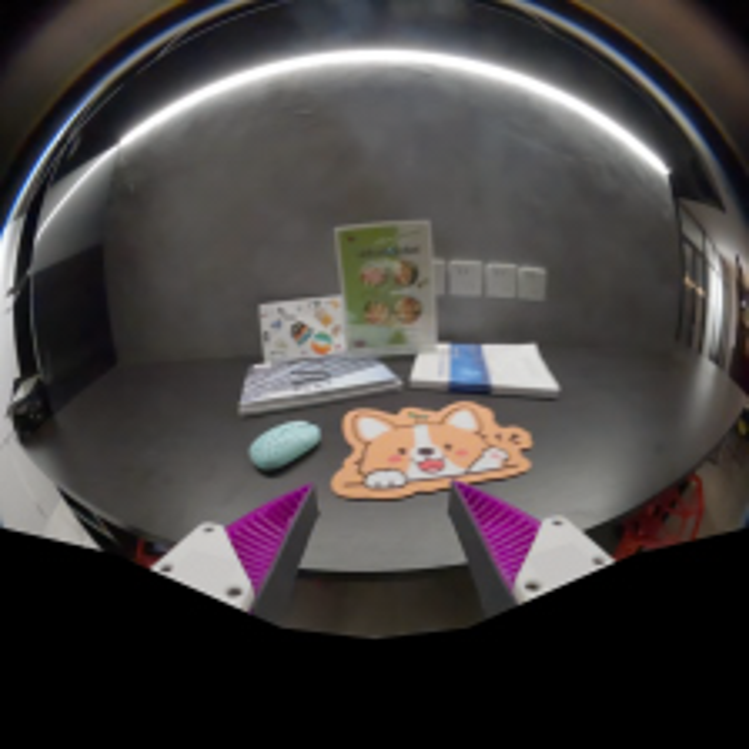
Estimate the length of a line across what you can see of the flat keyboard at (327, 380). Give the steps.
Actual size ≈ 30.4 cm
Edges: (243, 391), (392, 372)
Apparent size = sqrt((392 - 243)^2 + (391 - 372)^2) = 150 px
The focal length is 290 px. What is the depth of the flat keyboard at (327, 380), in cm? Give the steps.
Depth = focal length * actual size / apparent size = 290 * 30.4 / 150 = 58.8 cm
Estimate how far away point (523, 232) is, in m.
0.65
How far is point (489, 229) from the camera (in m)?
0.65
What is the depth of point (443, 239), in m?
0.67
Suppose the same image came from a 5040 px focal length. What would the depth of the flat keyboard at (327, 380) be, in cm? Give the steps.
Depth = focal length * actual size / apparent size = 5040 * 30.4 / 150 = 1021.4 cm
